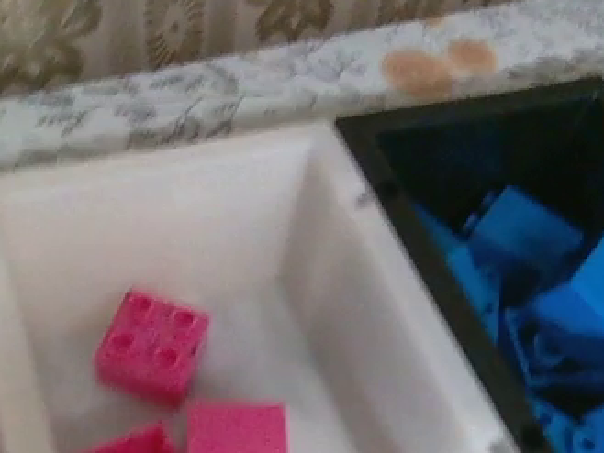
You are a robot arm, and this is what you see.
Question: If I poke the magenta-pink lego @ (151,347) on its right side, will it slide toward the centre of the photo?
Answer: no

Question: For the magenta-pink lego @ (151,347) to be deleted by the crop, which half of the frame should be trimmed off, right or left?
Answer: left

